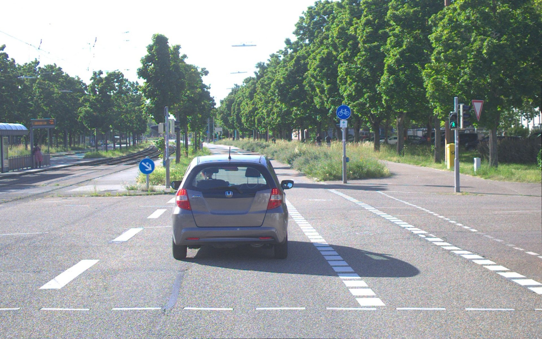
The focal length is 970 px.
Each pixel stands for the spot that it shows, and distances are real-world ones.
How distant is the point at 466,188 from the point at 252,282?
23080 millimetres

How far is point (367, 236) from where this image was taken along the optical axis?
18.1 meters

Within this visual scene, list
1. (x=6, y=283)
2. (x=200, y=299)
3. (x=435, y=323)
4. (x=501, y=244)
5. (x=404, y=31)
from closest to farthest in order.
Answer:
(x=435, y=323)
(x=200, y=299)
(x=6, y=283)
(x=501, y=244)
(x=404, y=31)

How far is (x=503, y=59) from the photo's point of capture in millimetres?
39340

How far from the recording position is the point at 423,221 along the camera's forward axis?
2160 centimetres

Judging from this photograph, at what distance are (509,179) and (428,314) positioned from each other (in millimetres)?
29642

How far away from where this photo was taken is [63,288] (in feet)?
37.1

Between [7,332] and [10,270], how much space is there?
4727mm

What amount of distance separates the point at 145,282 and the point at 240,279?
4.01ft

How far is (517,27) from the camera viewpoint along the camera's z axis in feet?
134

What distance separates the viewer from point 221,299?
1048 cm

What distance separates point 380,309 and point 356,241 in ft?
24.0

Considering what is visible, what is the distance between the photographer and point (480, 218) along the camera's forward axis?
22227 mm

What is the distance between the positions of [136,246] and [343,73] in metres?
59.4

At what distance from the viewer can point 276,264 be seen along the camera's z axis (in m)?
13.7

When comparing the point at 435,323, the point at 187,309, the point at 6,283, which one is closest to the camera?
the point at 435,323

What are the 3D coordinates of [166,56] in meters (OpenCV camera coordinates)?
(-4.72, -5.00, 44.25)

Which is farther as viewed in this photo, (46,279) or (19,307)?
(46,279)

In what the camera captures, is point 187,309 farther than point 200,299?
No

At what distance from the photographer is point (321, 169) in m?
44.1

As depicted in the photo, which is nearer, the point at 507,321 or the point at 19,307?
the point at 507,321

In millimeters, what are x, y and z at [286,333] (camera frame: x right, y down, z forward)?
(151, 1457, 8503)

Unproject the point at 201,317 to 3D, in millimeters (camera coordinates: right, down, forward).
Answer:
(-652, 1449, 9349)
